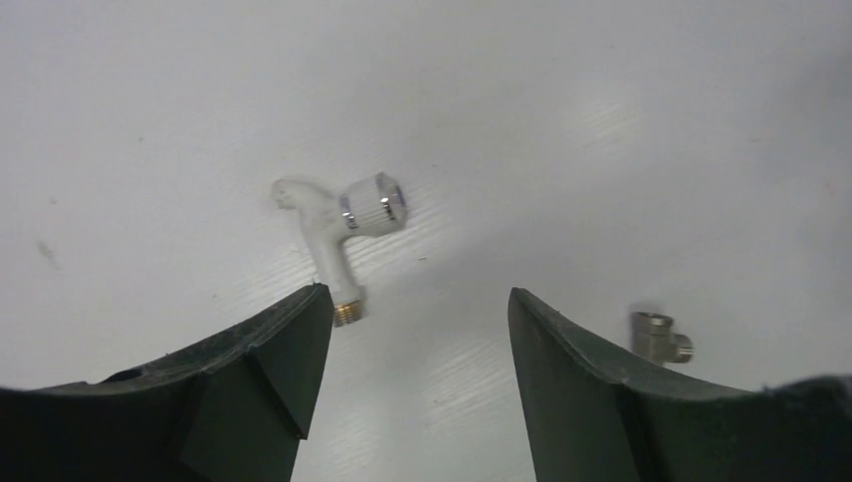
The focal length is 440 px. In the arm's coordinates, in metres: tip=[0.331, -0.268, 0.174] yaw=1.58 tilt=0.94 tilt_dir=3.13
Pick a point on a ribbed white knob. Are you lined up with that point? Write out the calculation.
Ribbed white knob: at (374, 210)
Spot straight below the gripper: (421, 281)
Error right in the image ~ -0.031 m
Error up in the image ~ 0.046 m
Image right, in the arm's axes = (cos(yaw), sin(yaw)) = (cos(1.58), sin(1.58)) = (-0.009, 1.000)
Image up, in the arm's axes = (-sin(yaw), cos(yaw)) = (-1.000, -0.009)
Move = error right * image right + error up * image up = -0.031 * (-0.009, 1.000) + 0.046 * (-1.000, -0.009) = (-0.046, -0.031) m
New position = tip + move = (0.331, -0.268) + (-0.046, -0.031) = (0.285, -0.299) m
Length of the move = sqrt((-0.046)**2 + (-0.031)**2) = 0.055 m
Lined up (within 0.02 m)? 0.055 >= 0.02, so no
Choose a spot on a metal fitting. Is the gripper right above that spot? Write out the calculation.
Metal fitting: at (664, 346)
Spot straight below the gripper: (421, 281)
Error right in the image ~ 0.166 m
Error up in the image ~ -0.043 m
Image right, in the arm's axes = (cos(yaw), sin(yaw)) = (cos(1.58), sin(1.58)) = (-0.009, 1.000)
Image up, in the arm's axes = (-sin(yaw), cos(yaw)) = (-1.000, -0.009)
Move = error right * image right + error up * image up = 0.166 * (-0.009, 1.000) + (-0.043) * (-1.000, -0.009) = (0.042, 0.166) m
New position = tip + move = (0.331, -0.268) + (0.042, 0.166) = (0.373, -0.102) m
Length of the move = sqrt(0.042**2 + 0.166**2) = 0.171 m
Lined up (within 0.02 m)? 0.171 >= 0.02, so no
